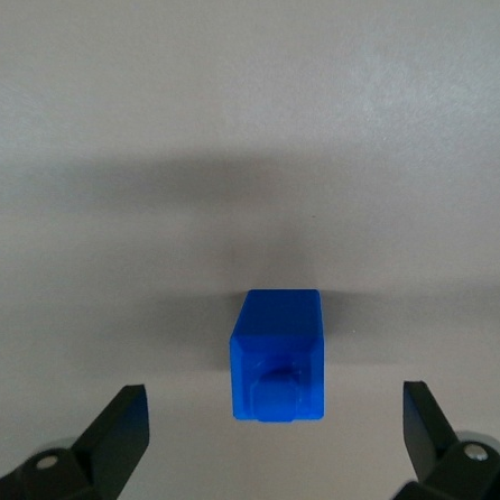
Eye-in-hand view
The small bright-blue plastic block located at [277, 336]: how wide? A rough figure will do. -> 0.05 metres.
I'd like the distance from the camera to the small bright-blue plastic block located at [277, 336]. A rough figure will do. -> 0.21 metres.
